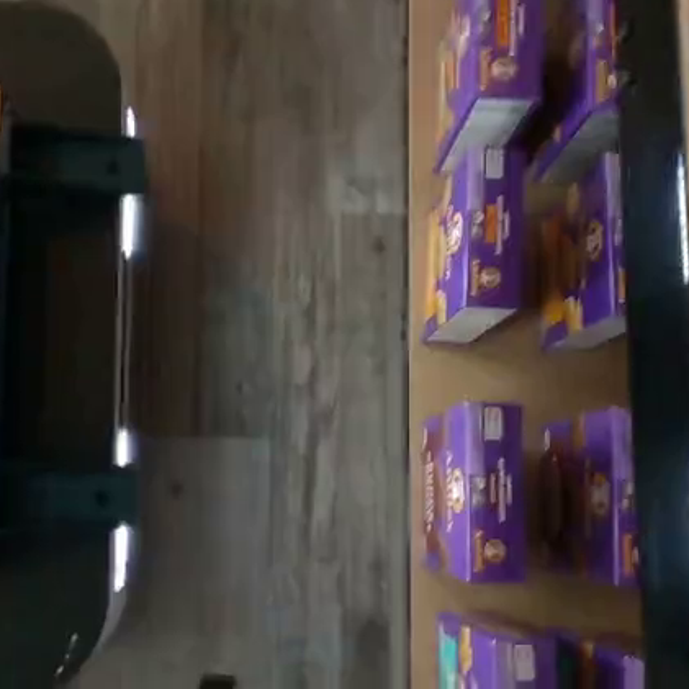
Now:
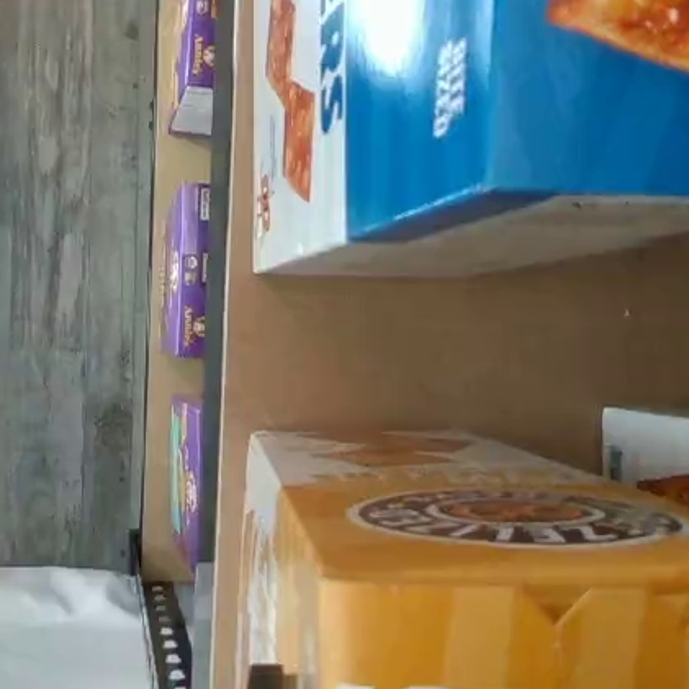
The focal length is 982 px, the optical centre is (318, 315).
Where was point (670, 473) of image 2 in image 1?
out of view
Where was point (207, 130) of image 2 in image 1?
[468, 339]
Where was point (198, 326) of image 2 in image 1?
[491, 549]
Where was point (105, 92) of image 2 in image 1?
[354, 304]
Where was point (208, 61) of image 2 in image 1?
[486, 283]
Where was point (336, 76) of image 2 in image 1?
out of view
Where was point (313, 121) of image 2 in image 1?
out of view
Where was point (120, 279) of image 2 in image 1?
[372, 487]
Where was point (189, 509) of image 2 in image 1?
out of view
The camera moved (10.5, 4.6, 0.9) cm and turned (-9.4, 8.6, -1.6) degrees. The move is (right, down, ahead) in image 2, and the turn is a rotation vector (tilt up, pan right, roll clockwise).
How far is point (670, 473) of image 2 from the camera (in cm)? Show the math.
Same point in image 1: out of view, so can't triangulate
Estimated depth ≈ 31.2 cm
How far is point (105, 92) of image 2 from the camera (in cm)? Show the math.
Same point in image 1: (354, 304)
Lens distortion: small
With the camera's turn undone = (354, 304) rotated by (9.4, -8.6, 1.6) degrees = (208, 139)
Parallax in x = 208 − 105 = 103 px
Pixels from centre = 208 − 318 = -110 px
Depth = (focal length × move right − pixels from centre × move ahead) / parallax = (982 × 10.5 − (-110) × 0.9) / 103 = (10311 − (-99)) / 103 = 10410 / 103 = 101.1 cm
